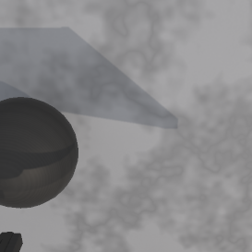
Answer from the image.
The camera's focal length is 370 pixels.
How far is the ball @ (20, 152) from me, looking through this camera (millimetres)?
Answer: 125 millimetres
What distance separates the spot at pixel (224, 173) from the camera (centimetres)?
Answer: 17.0 centimetres
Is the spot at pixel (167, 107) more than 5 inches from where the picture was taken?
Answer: yes
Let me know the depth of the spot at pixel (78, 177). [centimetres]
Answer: 17.5 centimetres
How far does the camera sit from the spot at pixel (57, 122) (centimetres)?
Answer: 13.6 centimetres
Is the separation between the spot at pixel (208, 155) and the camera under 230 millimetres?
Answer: yes
